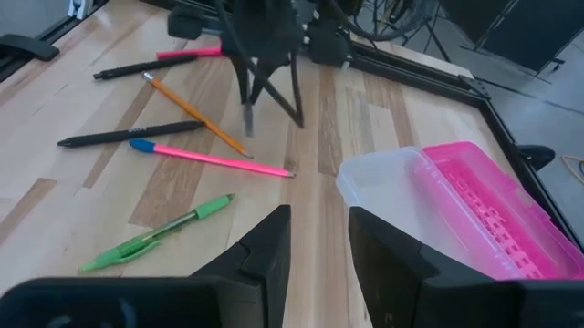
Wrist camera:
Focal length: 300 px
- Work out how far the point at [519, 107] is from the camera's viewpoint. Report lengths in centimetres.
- It's 287 cm away.
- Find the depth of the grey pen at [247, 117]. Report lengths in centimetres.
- Depth: 39 cm.
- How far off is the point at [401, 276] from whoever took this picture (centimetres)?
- It's 7 cm away.
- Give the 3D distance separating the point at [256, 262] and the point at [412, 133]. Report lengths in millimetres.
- I get 476 mm.
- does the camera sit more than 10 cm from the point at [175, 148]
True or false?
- True
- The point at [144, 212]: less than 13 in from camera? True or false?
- True
